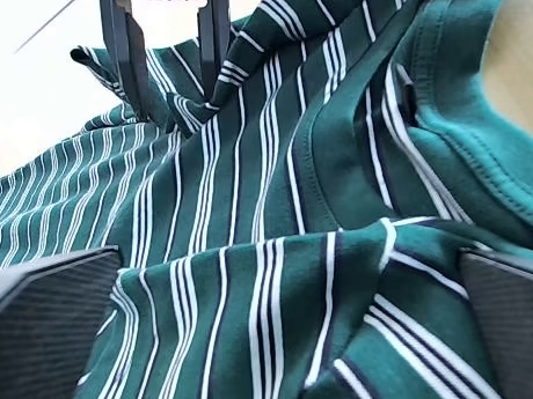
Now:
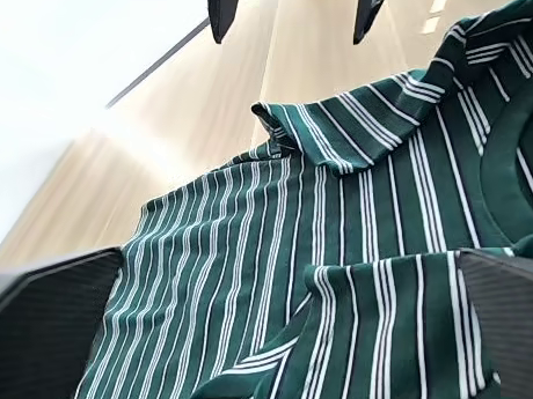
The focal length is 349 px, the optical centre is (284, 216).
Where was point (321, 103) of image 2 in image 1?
[175, 48]
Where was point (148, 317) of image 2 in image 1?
out of view
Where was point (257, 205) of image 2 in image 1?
[101, 183]
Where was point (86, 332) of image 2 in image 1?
on the gripper
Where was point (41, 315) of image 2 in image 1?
on the gripper
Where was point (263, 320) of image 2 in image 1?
hidden
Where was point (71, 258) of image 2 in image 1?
on the gripper
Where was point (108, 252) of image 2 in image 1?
on the gripper
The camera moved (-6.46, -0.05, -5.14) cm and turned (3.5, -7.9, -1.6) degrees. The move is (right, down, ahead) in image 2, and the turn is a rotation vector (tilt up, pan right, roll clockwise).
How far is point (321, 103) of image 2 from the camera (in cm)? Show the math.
In image 1: (175, 48)
Lens distortion: small
Without the rotation = (175, 48) rotated by (-3.5, 7.9, 1.6) degrees = (232, 76)
Disparity in x = 232 - 321 = -89 px
Pixels from centre = 232 - 284 = -52 px
Depth = (focal length × move right - pixels from centre × move ahead) / disparity = (349 × (-6.46) - (-52) × (-5.14)) / (-89) = (-2254.54 - 267.28) / (-89) = -2521.82 / (-89) = 28.3 cm
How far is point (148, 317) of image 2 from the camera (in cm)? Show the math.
In image 1: out of view, so can't triangulate
Depth ≈ 29.5 cm
